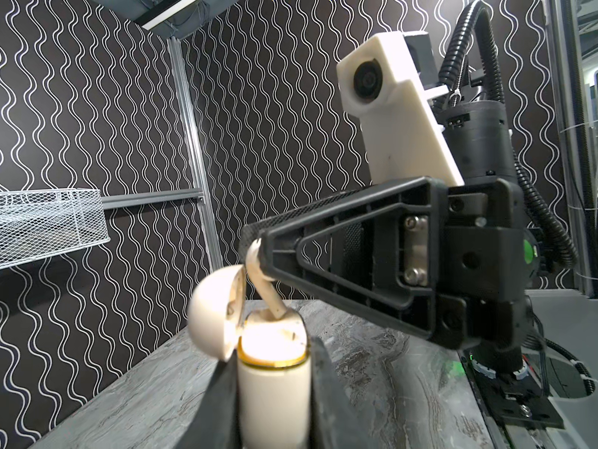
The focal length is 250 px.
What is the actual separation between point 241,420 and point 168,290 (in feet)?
2.710

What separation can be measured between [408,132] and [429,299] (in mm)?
79

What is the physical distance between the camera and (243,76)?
0.815 m

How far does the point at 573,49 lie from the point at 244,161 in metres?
0.831

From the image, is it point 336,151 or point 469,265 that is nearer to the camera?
point 469,265

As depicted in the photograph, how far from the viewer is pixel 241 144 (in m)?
0.867

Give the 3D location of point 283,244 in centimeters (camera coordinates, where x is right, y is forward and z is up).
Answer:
(-0.6, 9.6, -0.7)

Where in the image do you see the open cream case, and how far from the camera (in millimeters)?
[274, 392], 67 millimeters

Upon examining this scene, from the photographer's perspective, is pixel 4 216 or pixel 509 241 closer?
pixel 509 241

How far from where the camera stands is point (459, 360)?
472 mm

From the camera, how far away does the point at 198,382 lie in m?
0.521

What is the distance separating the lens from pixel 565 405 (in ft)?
1.234

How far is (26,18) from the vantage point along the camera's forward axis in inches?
19.26

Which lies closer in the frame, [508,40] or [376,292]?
[376,292]

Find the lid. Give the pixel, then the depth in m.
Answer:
(214, 315), 0.070 m

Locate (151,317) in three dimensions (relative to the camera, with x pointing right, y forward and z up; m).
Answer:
(-0.436, 0.714, -0.253)

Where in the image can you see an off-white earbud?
(262,288)

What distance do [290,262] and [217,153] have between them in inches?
35.84

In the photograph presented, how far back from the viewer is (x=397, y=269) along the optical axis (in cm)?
11.8

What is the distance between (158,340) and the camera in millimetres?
727
